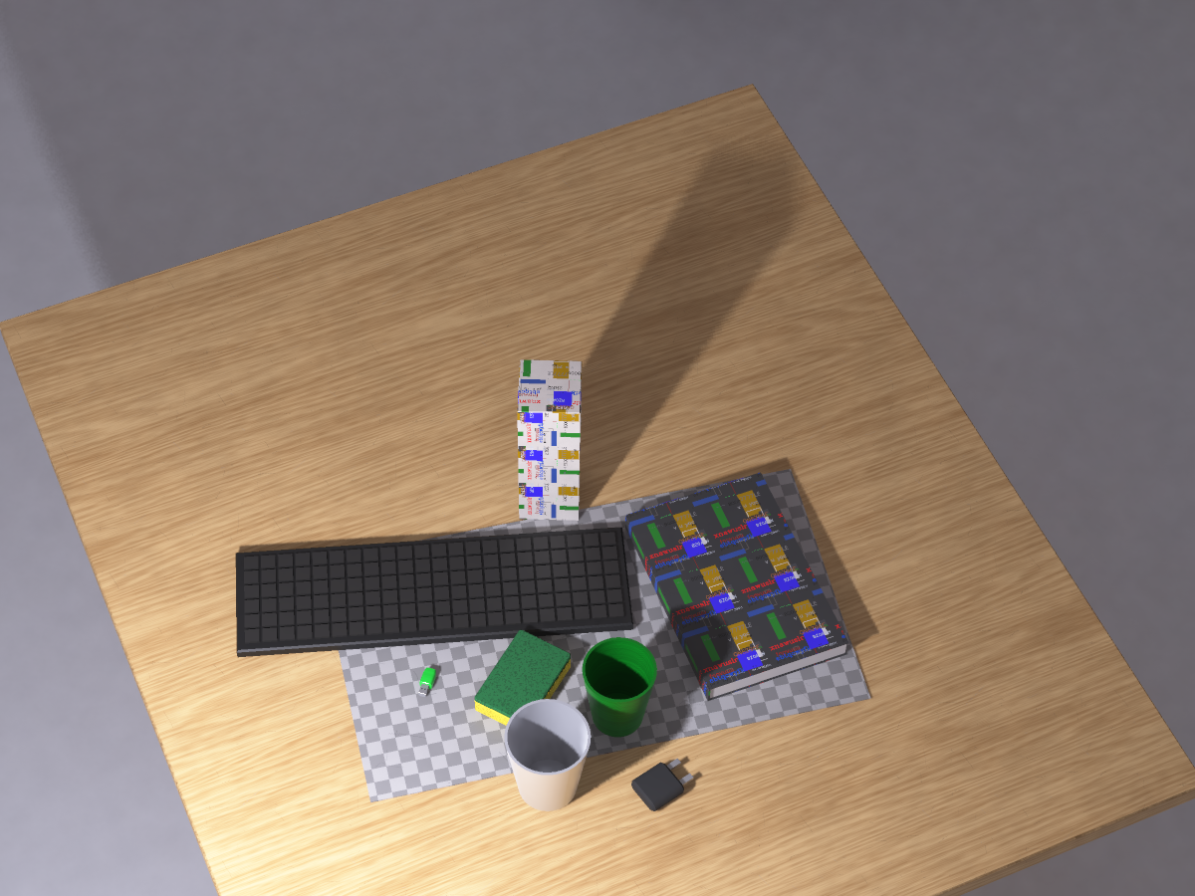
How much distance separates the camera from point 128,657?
2777 millimetres

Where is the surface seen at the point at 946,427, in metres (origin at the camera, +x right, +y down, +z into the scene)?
(0.408, -0.024, 2.973)

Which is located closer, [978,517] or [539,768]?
[539,768]

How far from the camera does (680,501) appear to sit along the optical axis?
9.431 feet

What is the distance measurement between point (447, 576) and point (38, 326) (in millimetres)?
620

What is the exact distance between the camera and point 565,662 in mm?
2747

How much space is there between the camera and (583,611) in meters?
2.797

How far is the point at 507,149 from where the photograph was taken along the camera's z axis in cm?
410.4

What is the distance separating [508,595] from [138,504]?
0.443 meters

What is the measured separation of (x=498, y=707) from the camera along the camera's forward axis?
2.714 meters

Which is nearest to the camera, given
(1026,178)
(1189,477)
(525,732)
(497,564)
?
(525,732)

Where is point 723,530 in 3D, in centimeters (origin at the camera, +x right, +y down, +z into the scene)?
(14.1, 9.2, 285.3)

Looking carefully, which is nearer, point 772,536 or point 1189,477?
point 772,536

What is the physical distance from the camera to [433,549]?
2.842 meters

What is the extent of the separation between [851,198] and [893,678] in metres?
1.438

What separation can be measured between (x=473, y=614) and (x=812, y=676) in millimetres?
377

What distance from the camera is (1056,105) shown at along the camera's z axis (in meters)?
4.180
